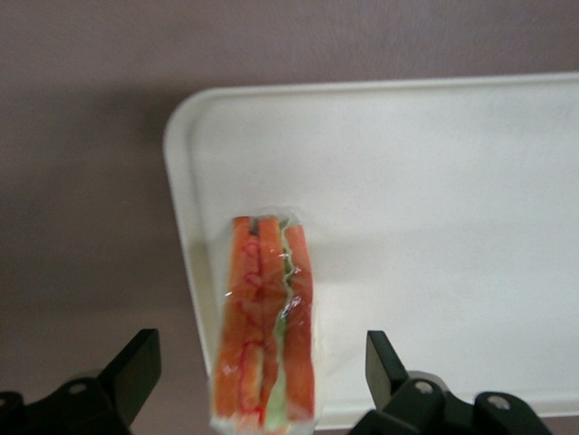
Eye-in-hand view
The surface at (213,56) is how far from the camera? 18.6cm
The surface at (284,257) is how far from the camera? 20.0cm
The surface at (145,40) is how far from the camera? 18.2cm
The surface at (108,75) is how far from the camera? 18.8cm
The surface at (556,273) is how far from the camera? 24.6cm
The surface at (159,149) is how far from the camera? 20.5cm
